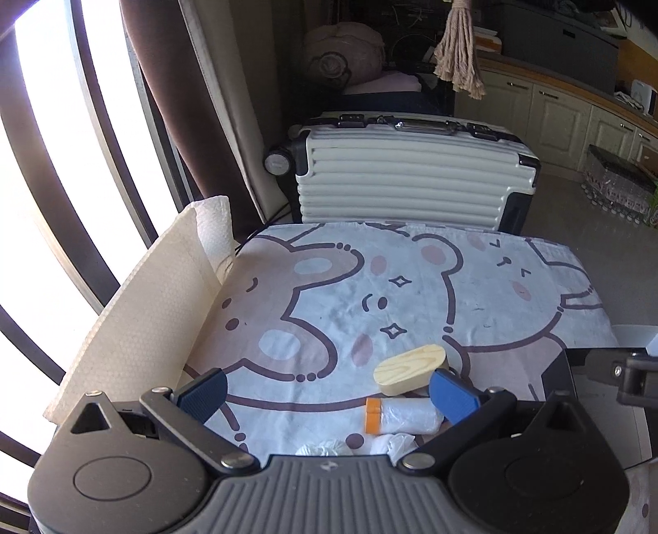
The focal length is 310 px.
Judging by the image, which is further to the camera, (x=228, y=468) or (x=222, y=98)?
(x=222, y=98)

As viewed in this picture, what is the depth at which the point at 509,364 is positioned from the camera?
36.5 centimetres

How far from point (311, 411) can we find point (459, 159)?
1.465 ft

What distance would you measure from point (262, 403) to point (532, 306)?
17.21 inches

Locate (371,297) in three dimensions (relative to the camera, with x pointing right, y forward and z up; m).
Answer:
(0.066, 0.471, 0.006)

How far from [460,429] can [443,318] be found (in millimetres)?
383

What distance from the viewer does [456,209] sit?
0.508 m

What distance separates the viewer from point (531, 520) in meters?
0.036

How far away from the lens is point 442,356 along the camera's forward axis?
1.107 feet

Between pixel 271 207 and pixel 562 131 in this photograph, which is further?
pixel 562 131

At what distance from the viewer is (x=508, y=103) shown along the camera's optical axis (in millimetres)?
1026

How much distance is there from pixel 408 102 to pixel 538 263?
1.569 ft

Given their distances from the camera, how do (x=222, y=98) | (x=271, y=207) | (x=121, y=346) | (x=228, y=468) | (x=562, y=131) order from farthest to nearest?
(x=562, y=131) > (x=271, y=207) > (x=222, y=98) > (x=121, y=346) > (x=228, y=468)

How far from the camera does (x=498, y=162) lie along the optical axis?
16.37 inches

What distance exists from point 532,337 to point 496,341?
2.57 inches

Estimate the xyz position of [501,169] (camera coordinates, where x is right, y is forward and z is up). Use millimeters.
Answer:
(290, 420, 220)

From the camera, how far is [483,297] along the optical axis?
445mm

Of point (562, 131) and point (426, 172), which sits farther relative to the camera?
point (562, 131)

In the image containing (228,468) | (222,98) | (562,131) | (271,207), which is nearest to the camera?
(228,468)

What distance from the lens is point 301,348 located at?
1.393 ft

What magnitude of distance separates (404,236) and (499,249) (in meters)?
0.185

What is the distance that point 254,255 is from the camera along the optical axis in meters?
0.569

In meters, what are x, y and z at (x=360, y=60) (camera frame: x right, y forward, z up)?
(0.079, 0.581, 0.588)
